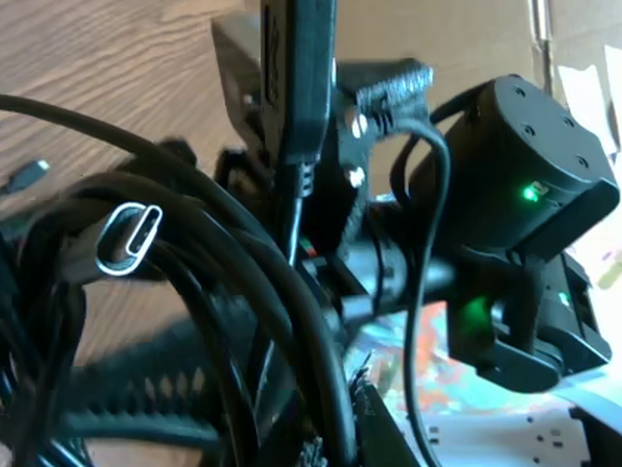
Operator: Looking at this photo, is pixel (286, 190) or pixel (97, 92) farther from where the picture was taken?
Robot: pixel (97, 92)
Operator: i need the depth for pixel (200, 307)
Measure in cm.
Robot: 13
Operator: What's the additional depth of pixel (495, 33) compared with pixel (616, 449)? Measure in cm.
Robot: 36
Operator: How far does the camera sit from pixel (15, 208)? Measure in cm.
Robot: 36
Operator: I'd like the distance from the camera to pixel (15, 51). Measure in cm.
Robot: 38
